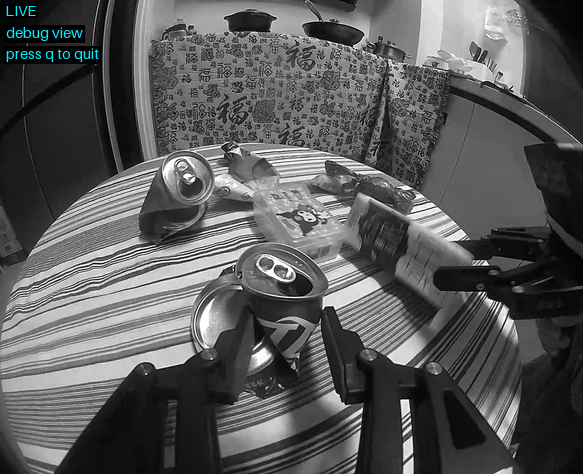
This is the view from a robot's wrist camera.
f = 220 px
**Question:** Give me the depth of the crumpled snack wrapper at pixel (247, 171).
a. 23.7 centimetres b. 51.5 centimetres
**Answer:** a.

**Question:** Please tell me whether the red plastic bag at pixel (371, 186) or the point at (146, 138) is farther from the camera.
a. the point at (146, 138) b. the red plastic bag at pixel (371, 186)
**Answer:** a.

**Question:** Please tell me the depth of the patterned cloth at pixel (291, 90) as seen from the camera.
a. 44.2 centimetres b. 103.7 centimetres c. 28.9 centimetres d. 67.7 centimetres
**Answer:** d.

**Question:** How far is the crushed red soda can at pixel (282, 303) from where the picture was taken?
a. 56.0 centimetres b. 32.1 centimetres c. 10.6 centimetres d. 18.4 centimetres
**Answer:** c.

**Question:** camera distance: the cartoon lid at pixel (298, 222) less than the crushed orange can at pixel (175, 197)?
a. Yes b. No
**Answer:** b.

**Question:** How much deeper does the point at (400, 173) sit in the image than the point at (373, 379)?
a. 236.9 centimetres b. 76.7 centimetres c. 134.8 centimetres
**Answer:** b.

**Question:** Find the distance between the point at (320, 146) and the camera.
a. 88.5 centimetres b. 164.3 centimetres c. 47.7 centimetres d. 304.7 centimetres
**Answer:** a.

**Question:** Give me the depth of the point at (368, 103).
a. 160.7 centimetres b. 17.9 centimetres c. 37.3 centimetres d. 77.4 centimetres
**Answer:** d.

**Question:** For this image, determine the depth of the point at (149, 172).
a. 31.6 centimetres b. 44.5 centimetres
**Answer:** a.

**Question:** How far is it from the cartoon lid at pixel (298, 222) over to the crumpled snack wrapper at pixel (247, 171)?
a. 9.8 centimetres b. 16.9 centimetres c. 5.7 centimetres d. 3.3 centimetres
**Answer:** a.

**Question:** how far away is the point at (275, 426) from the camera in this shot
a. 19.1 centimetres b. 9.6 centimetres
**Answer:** b.

